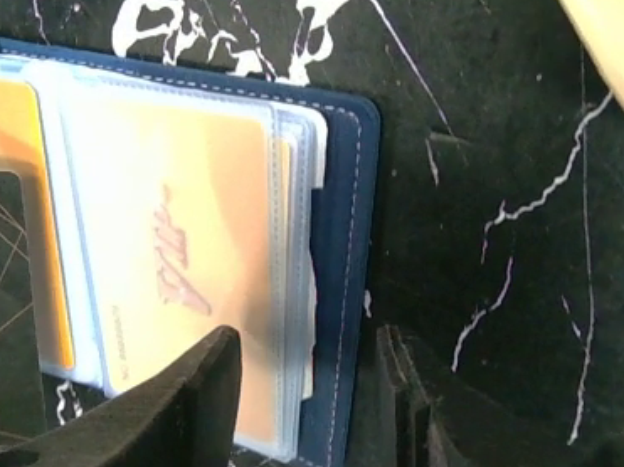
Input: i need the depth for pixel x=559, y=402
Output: About 14.4 centimetres.
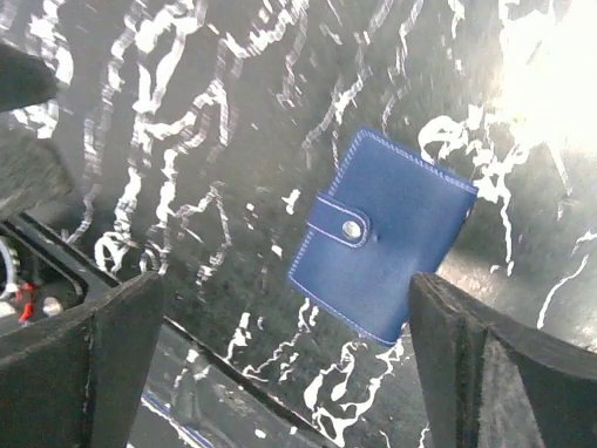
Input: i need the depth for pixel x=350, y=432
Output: About 29.7 centimetres.
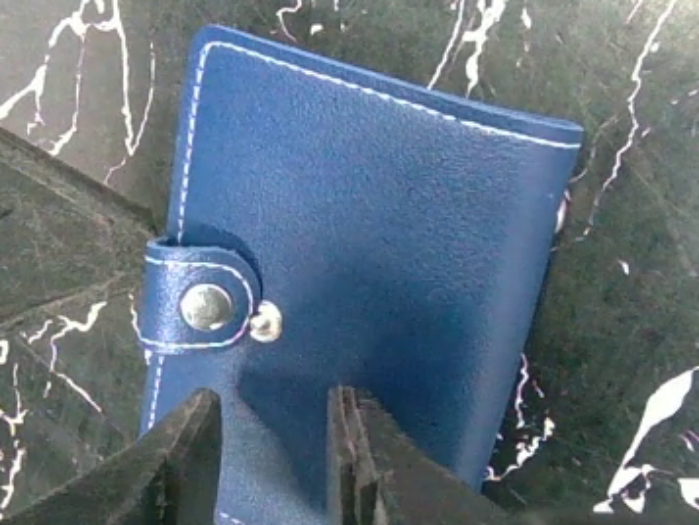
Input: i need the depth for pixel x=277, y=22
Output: About 15.8 centimetres.
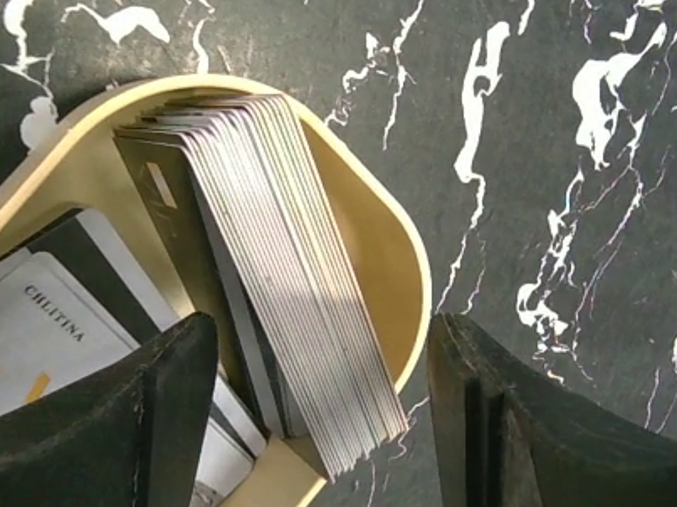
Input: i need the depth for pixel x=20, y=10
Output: About 15.4 centimetres.
